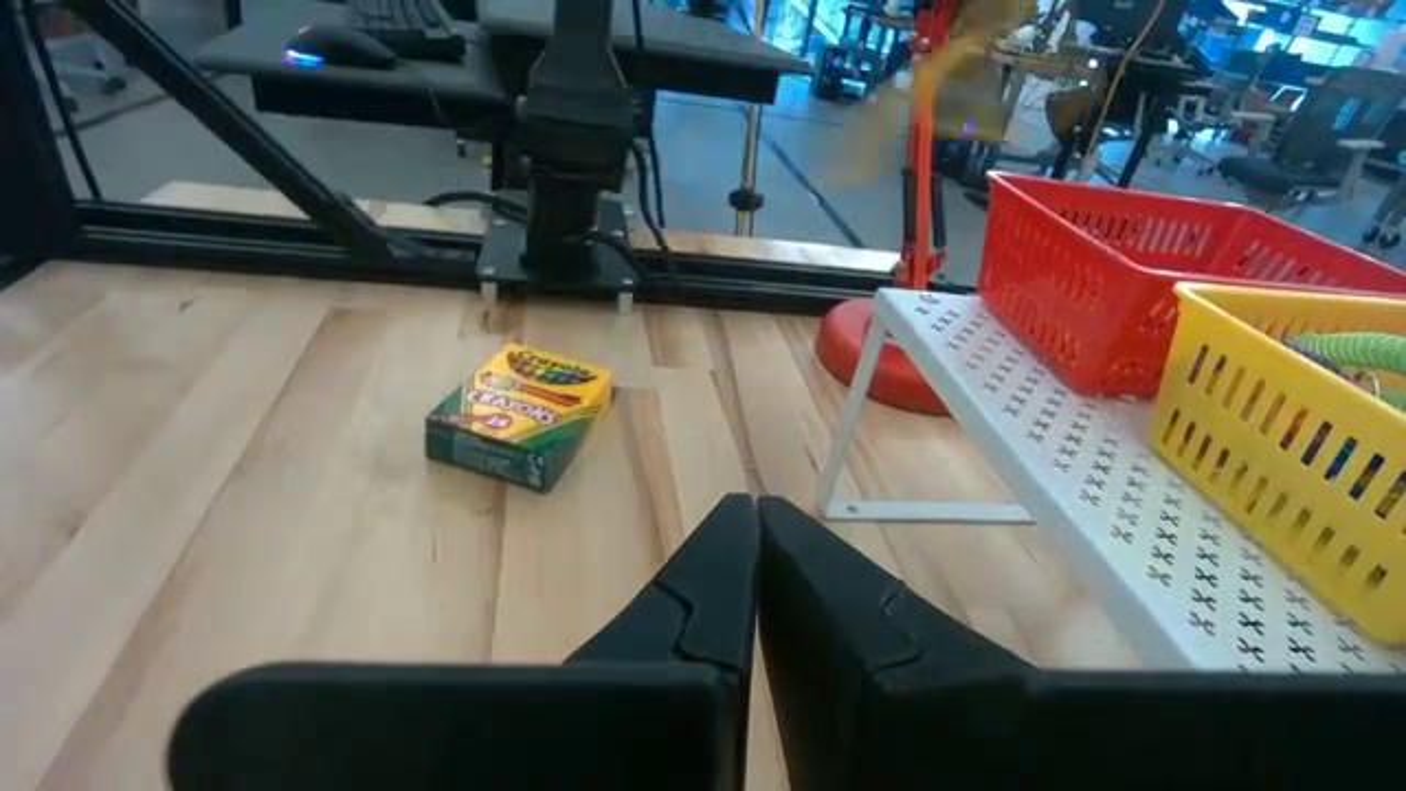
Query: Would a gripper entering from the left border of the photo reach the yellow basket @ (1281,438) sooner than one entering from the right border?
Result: no
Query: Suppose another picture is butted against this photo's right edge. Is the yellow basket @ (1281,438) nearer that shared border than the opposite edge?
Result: yes
